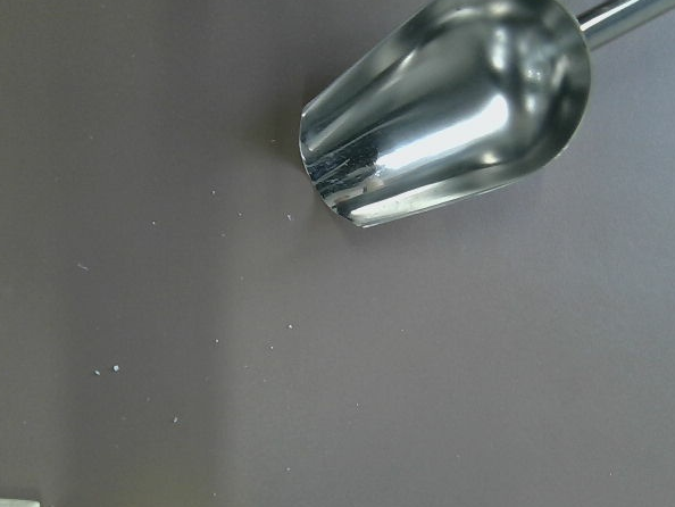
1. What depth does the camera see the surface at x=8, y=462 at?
30.6 cm
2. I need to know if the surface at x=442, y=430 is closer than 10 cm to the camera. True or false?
false
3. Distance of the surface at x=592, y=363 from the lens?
31.6 cm
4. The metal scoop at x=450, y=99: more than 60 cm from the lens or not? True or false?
false
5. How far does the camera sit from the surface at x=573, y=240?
30.7 cm
